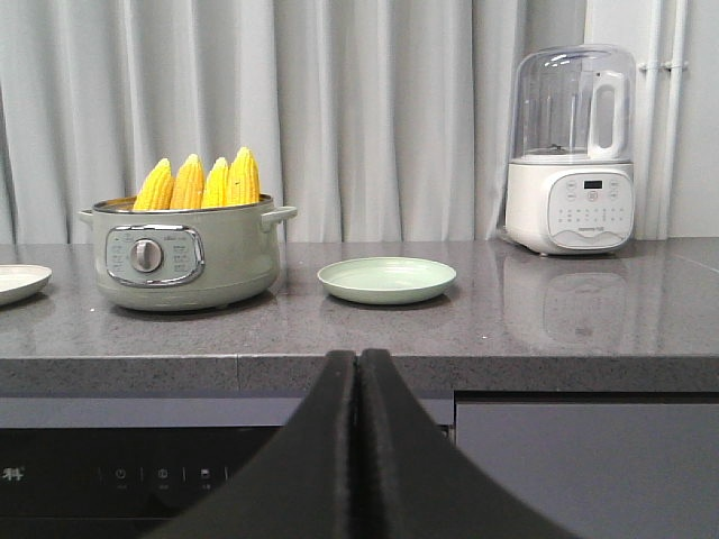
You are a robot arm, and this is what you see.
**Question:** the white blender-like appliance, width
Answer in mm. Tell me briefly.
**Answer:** Approximately 221 millimetres.

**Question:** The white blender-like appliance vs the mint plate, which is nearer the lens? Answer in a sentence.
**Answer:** The mint plate is closer to the camera.

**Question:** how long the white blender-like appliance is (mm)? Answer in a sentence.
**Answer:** It's 354 millimetres long.

